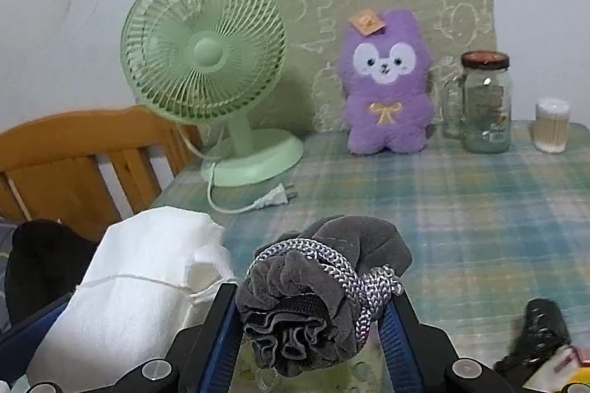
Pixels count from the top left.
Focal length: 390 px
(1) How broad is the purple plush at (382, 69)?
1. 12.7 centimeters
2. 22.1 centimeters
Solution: 1. 12.7 centimeters
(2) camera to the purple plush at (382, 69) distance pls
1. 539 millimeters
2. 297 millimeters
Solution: 1. 539 millimeters
